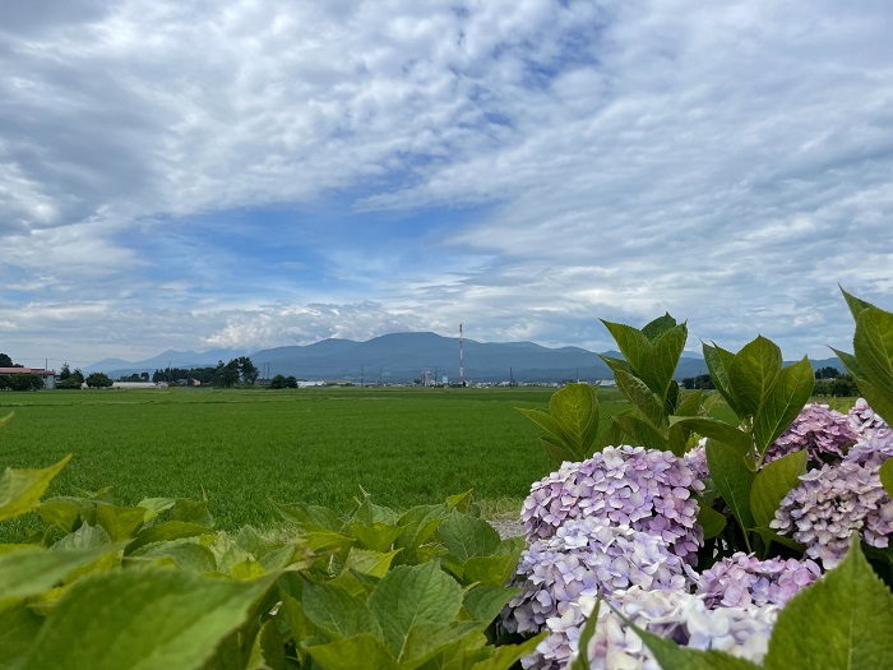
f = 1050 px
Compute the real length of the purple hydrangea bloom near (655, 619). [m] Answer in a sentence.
It's about 0.168 meters long.
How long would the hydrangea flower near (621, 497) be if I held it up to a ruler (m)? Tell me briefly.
Looks like 0.162 meters.
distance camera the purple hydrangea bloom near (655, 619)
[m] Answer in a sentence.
It's 0.695 meters away.
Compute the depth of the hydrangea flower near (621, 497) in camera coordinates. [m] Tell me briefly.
Maybe 1.015 meters.
